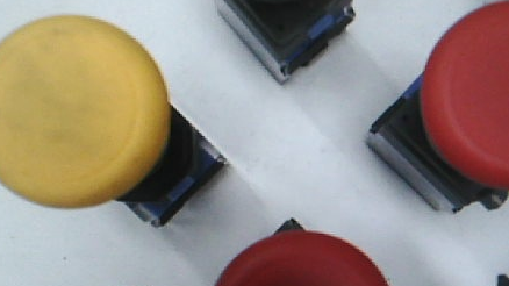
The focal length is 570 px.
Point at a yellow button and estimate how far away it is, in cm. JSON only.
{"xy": [70, 104], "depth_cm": 11.1}
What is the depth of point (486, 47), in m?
0.114
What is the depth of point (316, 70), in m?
0.190
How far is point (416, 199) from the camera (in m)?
0.189
